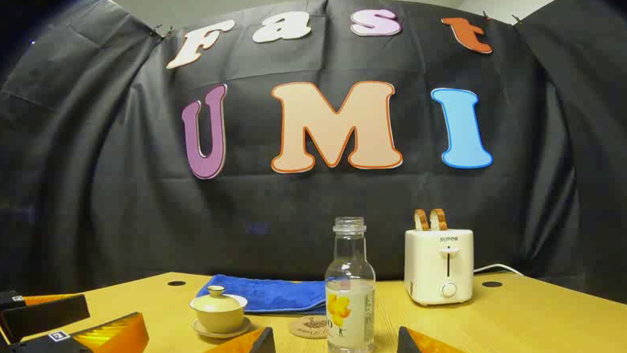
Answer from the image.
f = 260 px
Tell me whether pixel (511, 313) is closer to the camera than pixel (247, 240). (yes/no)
yes
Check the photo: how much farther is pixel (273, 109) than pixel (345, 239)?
about 483 millimetres
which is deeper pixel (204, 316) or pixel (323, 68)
pixel (323, 68)
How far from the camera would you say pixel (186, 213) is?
about 765 millimetres
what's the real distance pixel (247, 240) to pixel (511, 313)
about 718 millimetres
